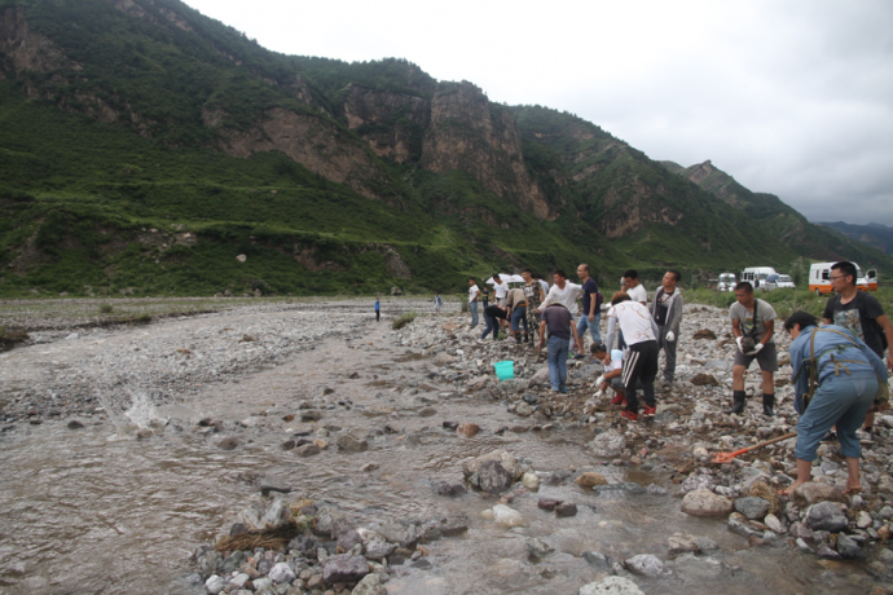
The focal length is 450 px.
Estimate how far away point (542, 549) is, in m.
3.758
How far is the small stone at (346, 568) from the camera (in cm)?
340.4
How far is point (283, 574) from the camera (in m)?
3.368
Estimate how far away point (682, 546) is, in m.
3.649
